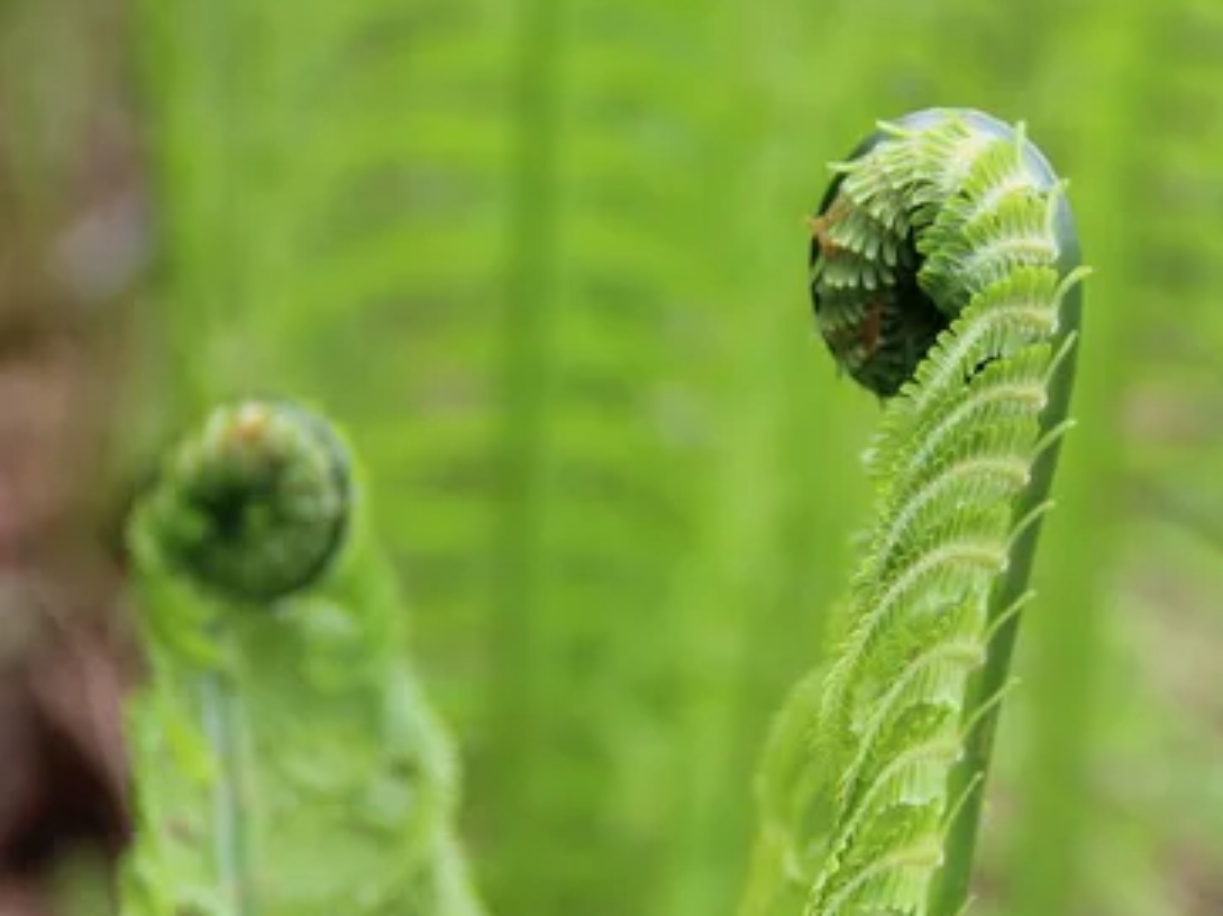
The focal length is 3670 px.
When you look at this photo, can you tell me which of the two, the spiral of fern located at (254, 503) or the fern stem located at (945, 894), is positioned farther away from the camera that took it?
the spiral of fern
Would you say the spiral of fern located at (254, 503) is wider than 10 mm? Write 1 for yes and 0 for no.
1
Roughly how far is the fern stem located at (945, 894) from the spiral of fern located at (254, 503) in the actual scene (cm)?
about 17.2 cm
